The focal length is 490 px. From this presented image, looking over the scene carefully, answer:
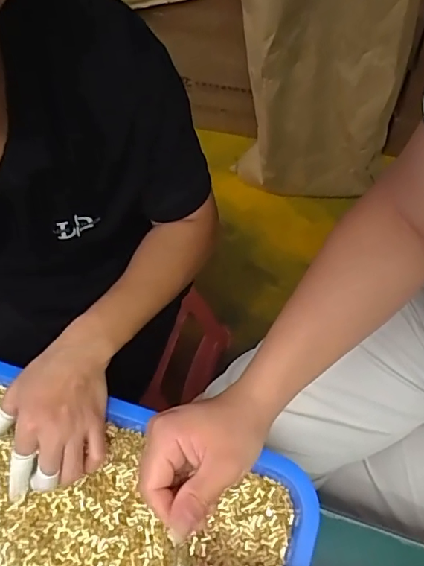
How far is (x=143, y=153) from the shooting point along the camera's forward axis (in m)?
0.475

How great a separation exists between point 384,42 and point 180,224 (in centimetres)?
79.5

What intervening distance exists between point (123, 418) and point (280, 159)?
101.1 centimetres

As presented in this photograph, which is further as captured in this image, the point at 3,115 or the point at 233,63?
the point at 233,63

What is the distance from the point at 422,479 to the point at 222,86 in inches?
47.04

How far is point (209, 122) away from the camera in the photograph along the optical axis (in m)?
1.577

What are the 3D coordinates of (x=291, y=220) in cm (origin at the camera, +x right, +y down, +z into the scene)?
(24.4, -19.3, 148.6)

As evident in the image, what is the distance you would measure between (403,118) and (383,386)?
1039 millimetres

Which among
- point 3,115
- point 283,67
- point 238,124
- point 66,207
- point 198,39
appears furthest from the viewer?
point 238,124

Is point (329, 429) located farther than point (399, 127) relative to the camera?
No

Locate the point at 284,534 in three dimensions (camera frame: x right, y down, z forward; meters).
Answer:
(0.062, 0.213, 0.417)

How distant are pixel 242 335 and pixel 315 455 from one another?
0.827m

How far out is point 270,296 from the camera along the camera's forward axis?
135.7 centimetres

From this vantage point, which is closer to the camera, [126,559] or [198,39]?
[126,559]

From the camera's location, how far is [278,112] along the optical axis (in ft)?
3.853

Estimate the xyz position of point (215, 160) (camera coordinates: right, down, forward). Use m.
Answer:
(0.011, -0.404, 1.606)

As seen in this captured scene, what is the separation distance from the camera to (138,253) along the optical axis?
1.724 feet

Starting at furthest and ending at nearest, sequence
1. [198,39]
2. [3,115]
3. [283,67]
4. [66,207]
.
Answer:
[198,39], [283,67], [66,207], [3,115]

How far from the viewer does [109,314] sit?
491mm

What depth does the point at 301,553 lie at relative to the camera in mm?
403

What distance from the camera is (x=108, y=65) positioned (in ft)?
1.534

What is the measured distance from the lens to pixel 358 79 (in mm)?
1107

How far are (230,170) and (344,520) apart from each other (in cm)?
123.7
